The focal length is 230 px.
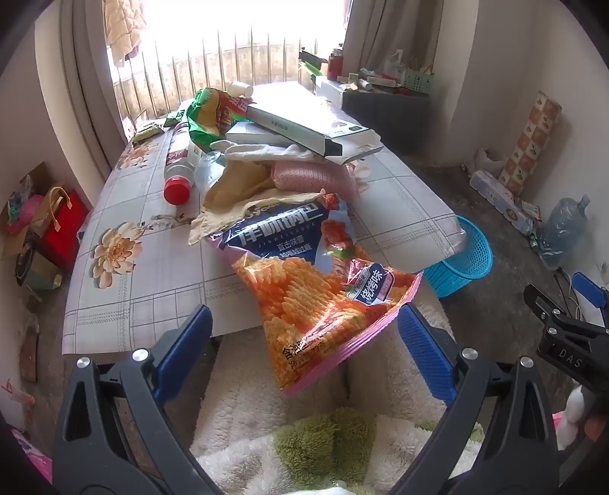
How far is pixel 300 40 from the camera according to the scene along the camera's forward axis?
164.3 cm

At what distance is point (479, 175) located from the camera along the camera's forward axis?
1130 mm

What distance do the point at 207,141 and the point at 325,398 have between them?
374 millimetres

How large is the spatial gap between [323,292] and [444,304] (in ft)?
2.50

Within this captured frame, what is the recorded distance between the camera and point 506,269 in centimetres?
82.3

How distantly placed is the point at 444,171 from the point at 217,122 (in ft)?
4.67

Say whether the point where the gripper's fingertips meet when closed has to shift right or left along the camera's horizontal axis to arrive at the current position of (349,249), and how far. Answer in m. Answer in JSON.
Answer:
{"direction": "right", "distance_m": 0.042}

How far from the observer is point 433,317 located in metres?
0.25

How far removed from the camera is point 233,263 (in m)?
0.18

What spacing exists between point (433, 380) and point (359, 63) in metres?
1.58

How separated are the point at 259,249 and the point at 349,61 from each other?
1391 mm

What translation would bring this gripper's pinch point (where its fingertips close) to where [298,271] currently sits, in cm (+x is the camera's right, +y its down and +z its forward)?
(-0.6, -1.2, 5.4)

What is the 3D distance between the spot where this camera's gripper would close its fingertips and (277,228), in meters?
0.09

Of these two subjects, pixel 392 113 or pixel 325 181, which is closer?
pixel 325 181

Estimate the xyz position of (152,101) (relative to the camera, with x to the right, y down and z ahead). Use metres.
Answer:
(-1.592, -1.458, 1.691)

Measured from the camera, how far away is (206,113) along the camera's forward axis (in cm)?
31.9

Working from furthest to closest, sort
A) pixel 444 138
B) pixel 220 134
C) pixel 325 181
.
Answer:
pixel 444 138 → pixel 220 134 → pixel 325 181

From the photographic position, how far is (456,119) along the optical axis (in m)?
1.07

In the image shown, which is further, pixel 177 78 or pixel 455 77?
pixel 177 78

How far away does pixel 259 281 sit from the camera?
0.531 ft

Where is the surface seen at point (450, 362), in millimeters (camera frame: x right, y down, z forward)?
(51, 42, 63)

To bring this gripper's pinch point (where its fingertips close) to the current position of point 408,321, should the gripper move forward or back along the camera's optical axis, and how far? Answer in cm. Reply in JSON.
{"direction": "back", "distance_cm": 3.4}

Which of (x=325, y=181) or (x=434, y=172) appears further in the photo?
(x=434, y=172)

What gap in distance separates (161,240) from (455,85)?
154.2 cm

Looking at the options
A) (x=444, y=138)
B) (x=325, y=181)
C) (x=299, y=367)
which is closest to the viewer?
(x=299, y=367)

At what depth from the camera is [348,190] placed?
27.4 centimetres

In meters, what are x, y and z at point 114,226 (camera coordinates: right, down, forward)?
(-0.313, -0.026, 0.285)
